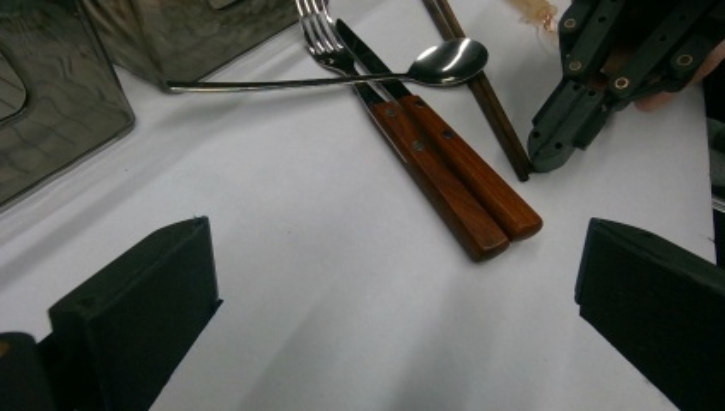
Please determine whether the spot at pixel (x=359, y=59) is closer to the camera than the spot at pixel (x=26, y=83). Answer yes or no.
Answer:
no
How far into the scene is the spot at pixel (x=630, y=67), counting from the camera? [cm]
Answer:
16.8 cm
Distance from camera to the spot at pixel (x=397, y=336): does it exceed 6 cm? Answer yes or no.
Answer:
yes
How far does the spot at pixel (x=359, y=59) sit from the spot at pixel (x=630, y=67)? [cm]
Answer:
14.2 cm
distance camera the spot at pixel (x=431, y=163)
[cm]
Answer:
17.0 cm
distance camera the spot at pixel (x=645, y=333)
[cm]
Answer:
6.8 cm
